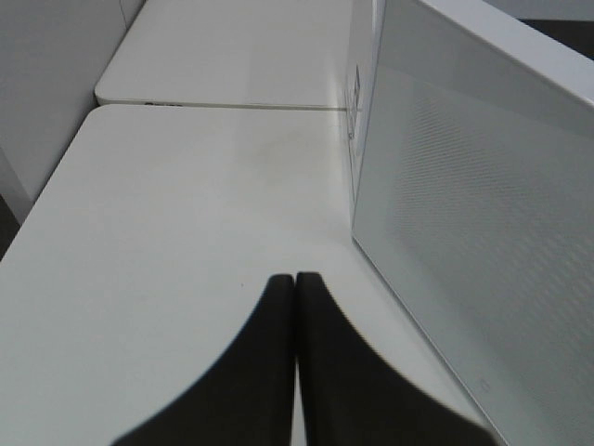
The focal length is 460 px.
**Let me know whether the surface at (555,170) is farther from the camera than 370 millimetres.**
nope

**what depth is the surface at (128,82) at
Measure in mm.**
692 millimetres

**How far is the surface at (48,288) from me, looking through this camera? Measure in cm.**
43.1 centimetres

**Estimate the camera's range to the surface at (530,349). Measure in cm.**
28.1 centimetres

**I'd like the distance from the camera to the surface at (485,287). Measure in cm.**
30.1 centimetres

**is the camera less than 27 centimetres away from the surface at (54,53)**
nope

